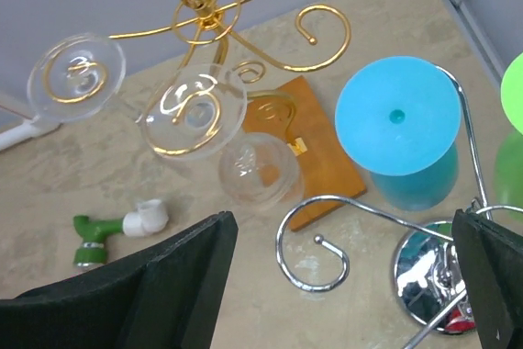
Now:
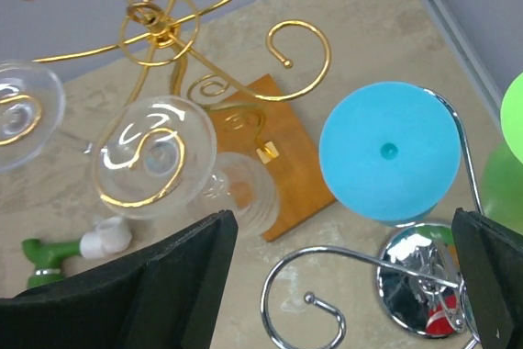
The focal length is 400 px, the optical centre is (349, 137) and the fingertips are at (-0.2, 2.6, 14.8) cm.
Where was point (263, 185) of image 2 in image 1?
[289, 166]
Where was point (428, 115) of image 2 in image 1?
[434, 86]
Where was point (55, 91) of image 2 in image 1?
[118, 60]
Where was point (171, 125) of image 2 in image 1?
[211, 88]
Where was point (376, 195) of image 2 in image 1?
[383, 154]
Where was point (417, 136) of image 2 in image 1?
[424, 104]
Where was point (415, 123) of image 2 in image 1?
[422, 93]
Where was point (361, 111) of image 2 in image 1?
[374, 81]
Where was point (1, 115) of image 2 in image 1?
[74, 76]
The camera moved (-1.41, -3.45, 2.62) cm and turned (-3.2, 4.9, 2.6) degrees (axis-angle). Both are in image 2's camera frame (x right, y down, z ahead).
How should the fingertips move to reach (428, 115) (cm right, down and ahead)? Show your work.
Same point in image 1: (434, 86)
Lens distortion: small
Without the rotation = (434, 86) rotated by (3.2, -4.9, -2.6) degrees = (397, 61)
Shift in y = 61 − 115 = -54 px
Pixels from centre = 61 − 137 = -76 px
Depth = (focal length × move down − pixels from centre × move ahead) / shift = (400 × (-3.45) − (-76) × 2.62) / (-54) = (-1380 − (-199.12)) / (-54) = -1180.88 / (-54) = 21.9 cm
Right of the camera = (x − centre x) × depth / focal length = (428 − 349) × 21.9 / 400 = 4.3 cm
Down from the camera = (y − centre y) × depth / focal length = (115 − 137) × 21.9 / 400 = -1.2 cm
From the fingertips = (right, down, depth) − fingertips = (4.3, -1.2, 21.9) − (-0.2, 2.6, 14.8) = (4.5, -3.8, 7.1) cm
Is that point where the fingertips would close? no
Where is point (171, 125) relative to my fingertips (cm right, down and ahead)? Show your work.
Same point in image 1: (211, 88)
Lens distortion: small
Without the rotation = (211, 88) rotated by (3.2, -4.9, -2.6) degrees = (167, 70)
Shift in y = 70 − 125 = -55 px
Pixels from centre = 70 − 137 = -67 px
Depth = (focal length × move down − pixels from centre × move ahead) / shift = (400 × (-3.45) − (-67) × 2.62) / (-55) = (-1380 − (-175.54)) / (-55) = -1204.46 / (-55) = 21.9 cm
Right of the camera = (x − centre x) × depth / focal length = (171 − 349) × 21.9 / 400 = -9.7 cm
Down from the camera = (y − centre y) × depth / focal length = (125 − 137) × 21.9 / 400 = -0.7 cm
From the fingertips = (right, down, depth) − fingertips = (-9.7, -0.7, 21.9) − (-0.2, 2.6, 14.8) = (-9.5, -3.3, 7.1) cm
Is that point where the fingertips would close? no
